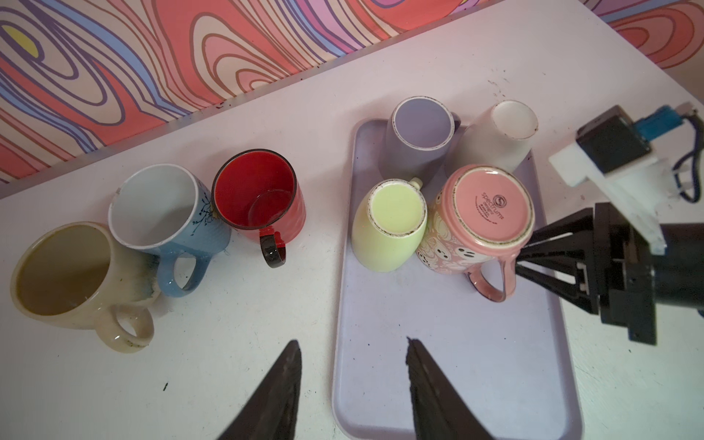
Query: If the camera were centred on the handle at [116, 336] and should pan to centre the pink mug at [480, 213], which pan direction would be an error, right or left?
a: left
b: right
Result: a: left
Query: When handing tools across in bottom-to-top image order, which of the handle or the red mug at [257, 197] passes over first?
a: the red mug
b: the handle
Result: b: the handle
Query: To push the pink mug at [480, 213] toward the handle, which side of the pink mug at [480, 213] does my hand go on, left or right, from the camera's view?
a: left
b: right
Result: b: right
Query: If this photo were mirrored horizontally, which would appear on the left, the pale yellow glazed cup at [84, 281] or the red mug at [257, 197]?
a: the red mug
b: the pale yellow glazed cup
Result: a: the red mug
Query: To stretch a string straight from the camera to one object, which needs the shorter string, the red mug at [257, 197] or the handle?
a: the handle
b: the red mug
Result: a: the handle
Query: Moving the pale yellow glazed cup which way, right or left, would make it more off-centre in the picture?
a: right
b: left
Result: b: left
